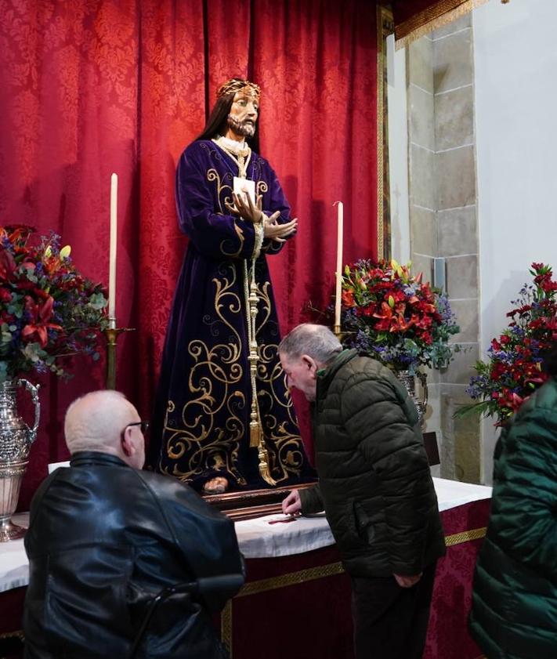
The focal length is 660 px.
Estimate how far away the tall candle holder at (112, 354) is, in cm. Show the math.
Edge pixels: (125, 327), (106, 388)
True size ≈ 25.2 cm
Size in the image = √((125 - 106)² + (388 - 327)²) = 64 px
Depth = focal length × true size / size in the image = 660 × 25.2 / 64 = 259.9 cm
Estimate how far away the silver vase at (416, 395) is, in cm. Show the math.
Edge pixels: (396, 371), (423, 427)
True size ≈ 34.6 cm
Size in the image = √((423 - 396)² + (427 - 371)²) = 62 px
Depth = focal length × true size / size in the image = 660 × 34.6 / 62 = 368.3 cm
